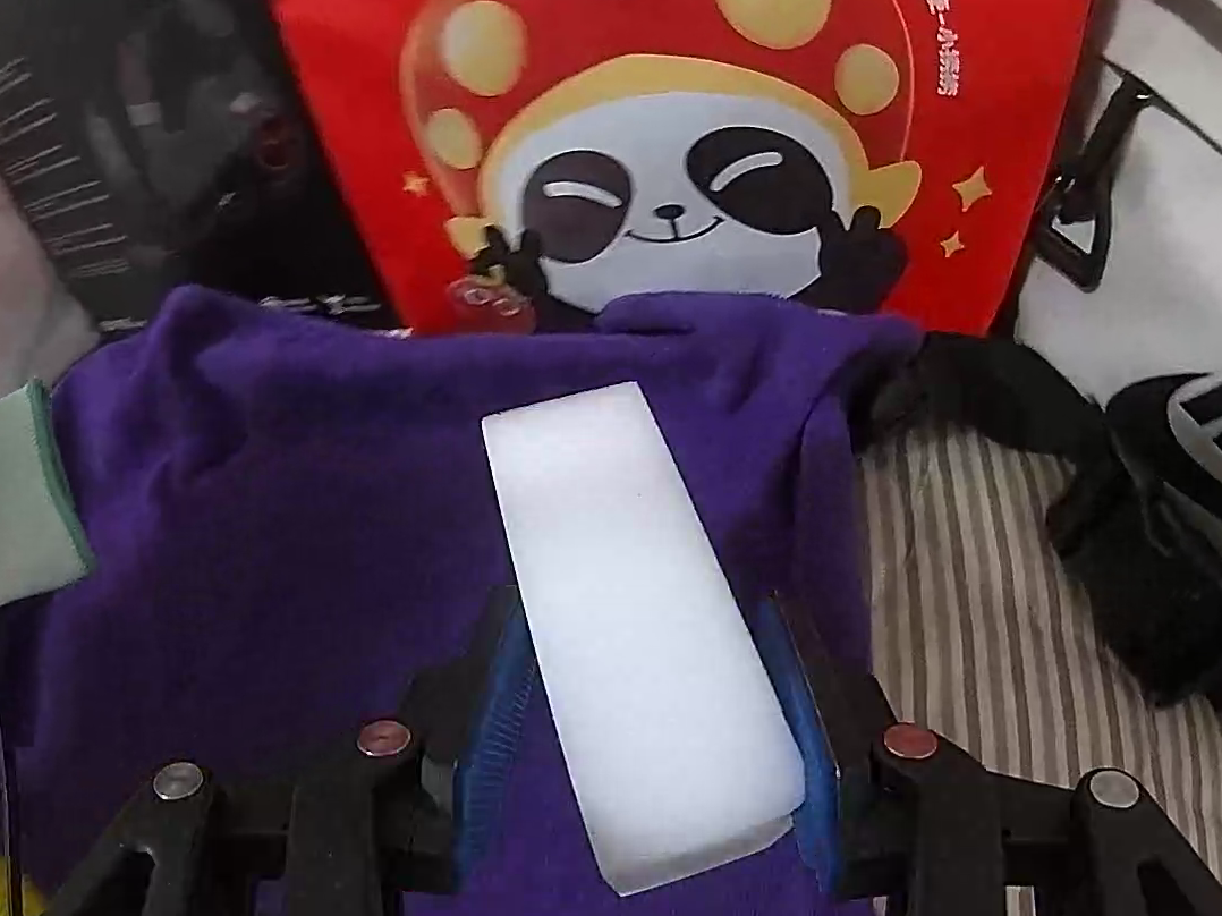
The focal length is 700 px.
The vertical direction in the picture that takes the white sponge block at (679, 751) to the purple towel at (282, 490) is up.
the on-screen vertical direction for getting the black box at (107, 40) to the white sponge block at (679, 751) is down
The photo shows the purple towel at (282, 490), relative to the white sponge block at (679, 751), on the left.
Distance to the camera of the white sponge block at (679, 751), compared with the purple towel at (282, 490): closer.
